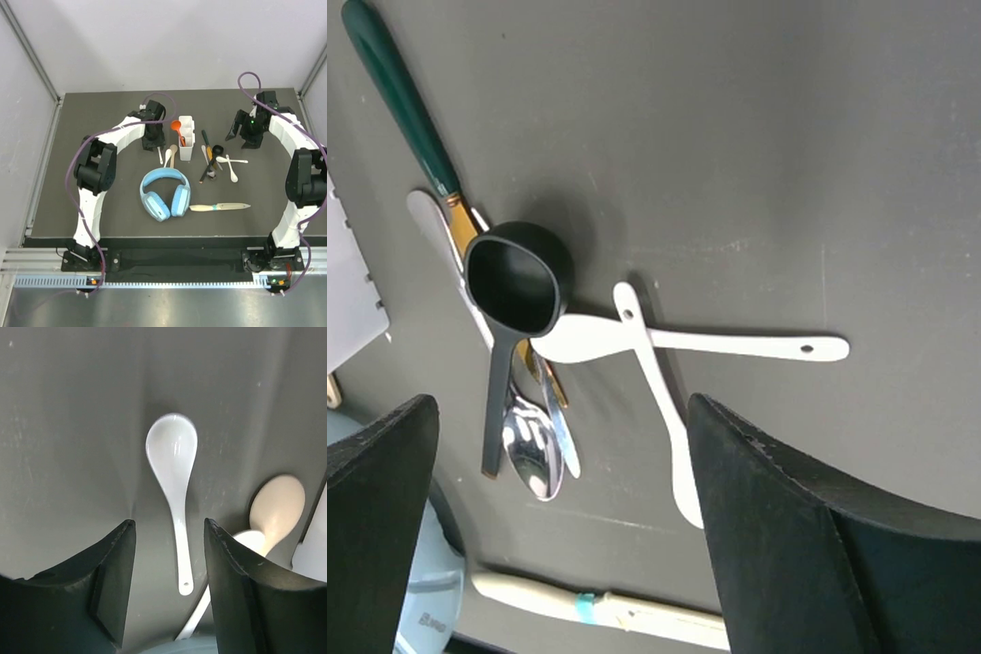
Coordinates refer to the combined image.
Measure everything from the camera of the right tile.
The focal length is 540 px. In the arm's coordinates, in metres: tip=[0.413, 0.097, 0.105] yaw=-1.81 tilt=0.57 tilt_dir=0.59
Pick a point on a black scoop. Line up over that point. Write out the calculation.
Black scoop: pixel (510, 280)
Going straight down, the gripper lands at: (656, 289)
Gap right in the picture: about -0.060 m
Gap up in the picture: about -0.001 m
Picture right, in the arm's axes = (cos(yaw), sin(yaw)) = (cos(-1.81), sin(-1.81)) = (-0.237, -0.972)
Picture up, in the arm's axes = (-sin(yaw), cos(yaw)) = (0.972, -0.237)
Move = gap right * picture right + gap up * picture up = -0.060 * (-0.237, -0.972) + (-0.001) * (0.972, -0.237) = (0.013, 0.059) m
Goal = tip + move = (0.413, 0.097) + (0.013, 0.059) = (0.426, 0.156) m
Length of the move = sqrt(0.013^2 + 0.059^2) = 0.060 m
Lined up to begin with (within 0.02 m)? 0.060 >= 0.02, so no
